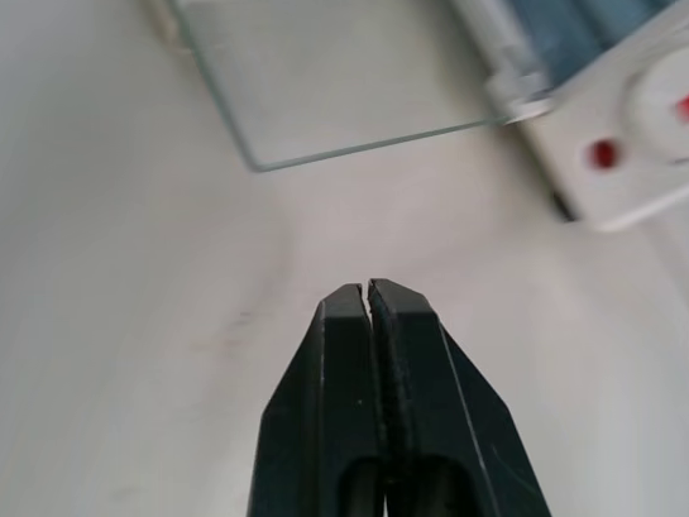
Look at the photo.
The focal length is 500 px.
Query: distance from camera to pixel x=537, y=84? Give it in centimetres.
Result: 22 centimetres.
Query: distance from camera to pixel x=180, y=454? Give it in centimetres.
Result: 11 centimetres.
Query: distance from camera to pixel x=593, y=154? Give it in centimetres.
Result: 21 centimetres.
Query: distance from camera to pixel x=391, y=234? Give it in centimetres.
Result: 18 centimetres.
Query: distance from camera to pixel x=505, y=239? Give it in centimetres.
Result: 22 centimetres.
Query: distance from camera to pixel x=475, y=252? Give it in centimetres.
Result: 21 centimetres.
